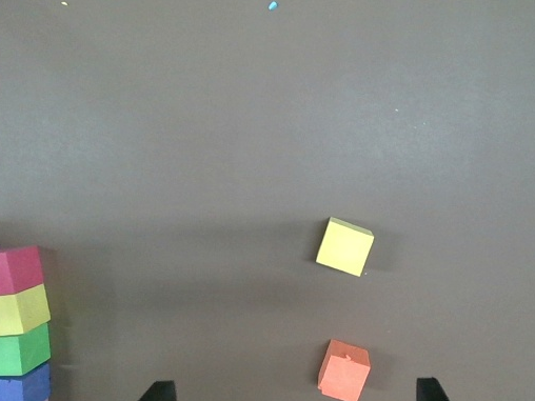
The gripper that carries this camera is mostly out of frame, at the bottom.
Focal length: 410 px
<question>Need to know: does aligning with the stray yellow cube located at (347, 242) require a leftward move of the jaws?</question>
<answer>no</answer>
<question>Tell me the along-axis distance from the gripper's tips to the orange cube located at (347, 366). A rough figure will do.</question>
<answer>39 centimeters</answer>
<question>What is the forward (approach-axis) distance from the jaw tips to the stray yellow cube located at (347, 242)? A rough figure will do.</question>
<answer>38 centimeters</answer>
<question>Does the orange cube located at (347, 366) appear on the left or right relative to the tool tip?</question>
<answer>right</answer>
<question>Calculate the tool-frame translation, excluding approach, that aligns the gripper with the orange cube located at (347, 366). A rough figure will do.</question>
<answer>5 centimeters right; 17 centimeters down</answer>
